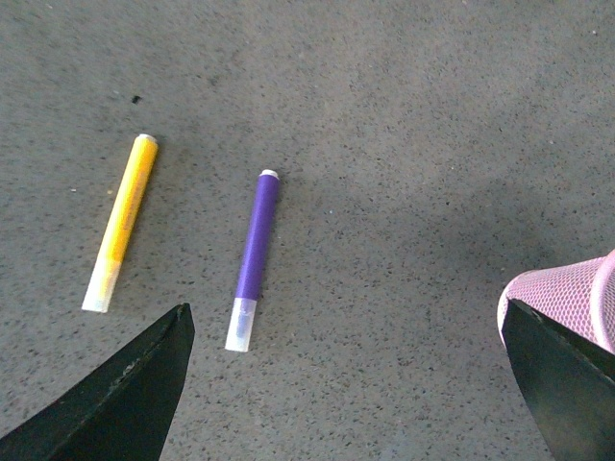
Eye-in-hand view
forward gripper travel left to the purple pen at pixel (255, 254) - 154 mm
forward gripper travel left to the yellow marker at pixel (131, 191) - 176 mm
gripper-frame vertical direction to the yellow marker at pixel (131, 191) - Down
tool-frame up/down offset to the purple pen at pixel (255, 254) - 79 mm down
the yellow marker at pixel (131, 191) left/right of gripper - Left
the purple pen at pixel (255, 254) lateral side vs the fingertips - Left
